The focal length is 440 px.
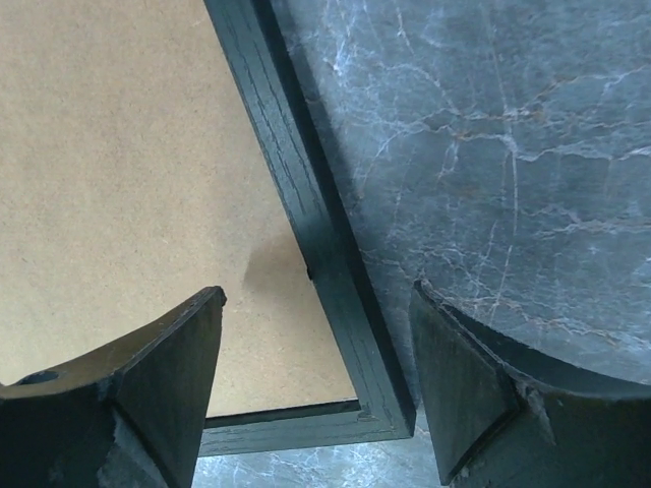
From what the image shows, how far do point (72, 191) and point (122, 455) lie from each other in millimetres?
145

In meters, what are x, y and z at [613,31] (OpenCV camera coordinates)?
(0.077, -0.057, 0.118)

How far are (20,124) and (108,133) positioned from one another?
0.04m

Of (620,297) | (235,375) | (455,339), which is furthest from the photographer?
(235,375)

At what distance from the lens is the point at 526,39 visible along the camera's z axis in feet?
0.41

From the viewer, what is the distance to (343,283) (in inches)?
6.15

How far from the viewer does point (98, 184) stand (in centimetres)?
17.9

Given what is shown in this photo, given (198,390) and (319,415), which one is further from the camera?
(319,415)

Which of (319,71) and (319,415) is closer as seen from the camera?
(319,71)

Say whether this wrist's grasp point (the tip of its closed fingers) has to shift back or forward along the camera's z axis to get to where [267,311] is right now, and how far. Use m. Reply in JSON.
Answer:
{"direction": "forward", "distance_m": 0.028}

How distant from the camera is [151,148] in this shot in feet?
0.55

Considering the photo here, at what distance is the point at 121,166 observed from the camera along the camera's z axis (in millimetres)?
173

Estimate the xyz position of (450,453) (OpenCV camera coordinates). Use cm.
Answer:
(2.9, 4.9, 10.3)

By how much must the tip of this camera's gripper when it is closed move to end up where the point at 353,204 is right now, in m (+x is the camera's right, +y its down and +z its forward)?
(0.013, -0.031, 0.004)

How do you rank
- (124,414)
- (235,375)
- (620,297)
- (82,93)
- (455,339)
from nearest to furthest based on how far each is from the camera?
(124,414)
(455,339)
(620,297)
(82,93)
(235,375)

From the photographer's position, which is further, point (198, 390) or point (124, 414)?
point (198, 390)

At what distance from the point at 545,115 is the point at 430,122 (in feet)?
0.11

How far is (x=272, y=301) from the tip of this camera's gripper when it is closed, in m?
0.03

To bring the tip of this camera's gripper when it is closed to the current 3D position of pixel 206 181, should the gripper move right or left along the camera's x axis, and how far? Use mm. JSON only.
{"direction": "left", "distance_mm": 40}

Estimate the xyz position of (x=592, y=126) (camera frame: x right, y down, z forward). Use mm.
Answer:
(76, -34, 126)

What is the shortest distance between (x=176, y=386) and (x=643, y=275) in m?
0.14

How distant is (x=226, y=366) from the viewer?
19.1 centimetres

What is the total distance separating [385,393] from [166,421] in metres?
0.09

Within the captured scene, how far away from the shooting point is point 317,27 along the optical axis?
0.454ft

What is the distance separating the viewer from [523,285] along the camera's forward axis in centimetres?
14.6

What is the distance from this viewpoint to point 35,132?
17.9 cm

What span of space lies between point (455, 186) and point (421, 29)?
0.05m
